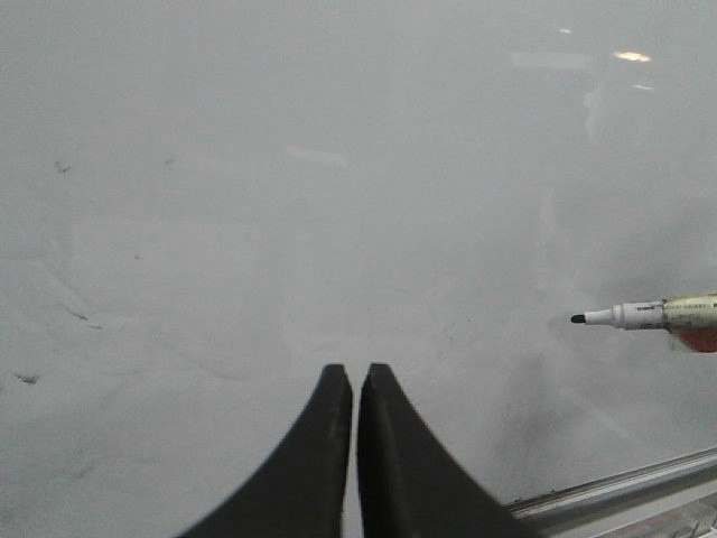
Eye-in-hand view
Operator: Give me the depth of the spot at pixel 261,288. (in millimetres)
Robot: Roughly 214 millimetres
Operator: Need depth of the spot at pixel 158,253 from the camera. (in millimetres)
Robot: Roughly 193 millimetres
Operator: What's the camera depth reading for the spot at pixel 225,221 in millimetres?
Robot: Roughly 201 millimetres
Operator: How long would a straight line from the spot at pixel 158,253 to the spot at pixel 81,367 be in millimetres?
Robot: Roughly 47 millimetres
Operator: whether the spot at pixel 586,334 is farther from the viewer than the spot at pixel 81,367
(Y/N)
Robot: Y
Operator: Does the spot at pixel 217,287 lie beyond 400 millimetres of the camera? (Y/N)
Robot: N
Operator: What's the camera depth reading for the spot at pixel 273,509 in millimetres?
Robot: Roughly 65 millimetres
